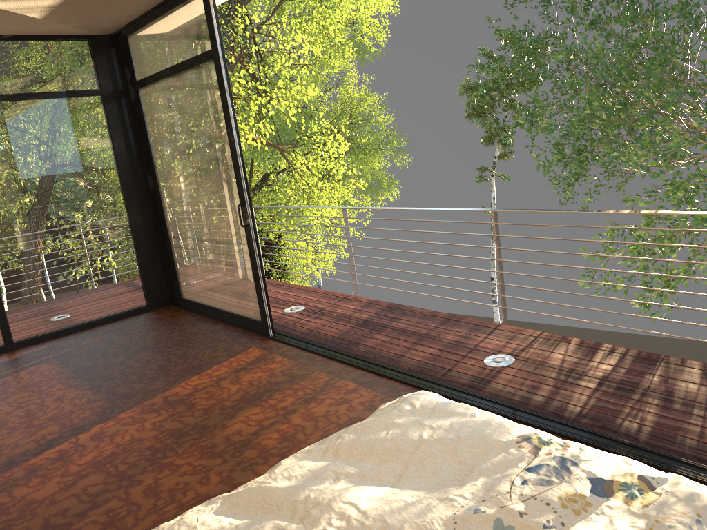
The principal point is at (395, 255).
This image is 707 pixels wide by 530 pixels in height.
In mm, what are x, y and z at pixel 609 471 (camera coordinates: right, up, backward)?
(454, -461, -1302)

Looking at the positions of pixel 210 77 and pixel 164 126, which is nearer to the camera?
pixel 210 77

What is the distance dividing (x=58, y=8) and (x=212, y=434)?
2.83 meters

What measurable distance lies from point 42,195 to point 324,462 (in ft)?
15.2

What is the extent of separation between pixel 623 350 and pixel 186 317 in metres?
3.68

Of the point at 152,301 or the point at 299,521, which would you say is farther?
the point at 152,301

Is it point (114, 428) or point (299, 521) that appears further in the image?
point (114, 428)

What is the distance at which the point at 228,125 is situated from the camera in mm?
4169

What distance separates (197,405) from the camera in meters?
3.43

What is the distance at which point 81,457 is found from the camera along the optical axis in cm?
299

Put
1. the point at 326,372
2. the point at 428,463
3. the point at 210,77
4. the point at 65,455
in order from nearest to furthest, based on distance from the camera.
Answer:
the point at 428,463 < the point at 65,455 < the point at 326,372 < the point at 210,77

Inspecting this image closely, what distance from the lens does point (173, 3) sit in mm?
4360

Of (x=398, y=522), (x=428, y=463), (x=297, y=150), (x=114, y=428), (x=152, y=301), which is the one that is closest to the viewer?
(x=398, y=522)

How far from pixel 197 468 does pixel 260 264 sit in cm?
192

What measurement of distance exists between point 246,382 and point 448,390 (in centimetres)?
127

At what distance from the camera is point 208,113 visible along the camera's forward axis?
14.3ft

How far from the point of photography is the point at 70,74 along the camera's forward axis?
5.16m

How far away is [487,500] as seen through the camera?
125 cm

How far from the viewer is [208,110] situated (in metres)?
4.36

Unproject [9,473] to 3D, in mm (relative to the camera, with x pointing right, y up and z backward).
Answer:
(-1856, -1042, -2925)

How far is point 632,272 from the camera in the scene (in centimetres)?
336

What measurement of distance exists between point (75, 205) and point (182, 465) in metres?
3.36

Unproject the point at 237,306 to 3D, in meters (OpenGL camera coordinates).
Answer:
(-1.23, -0.40, -4.76)
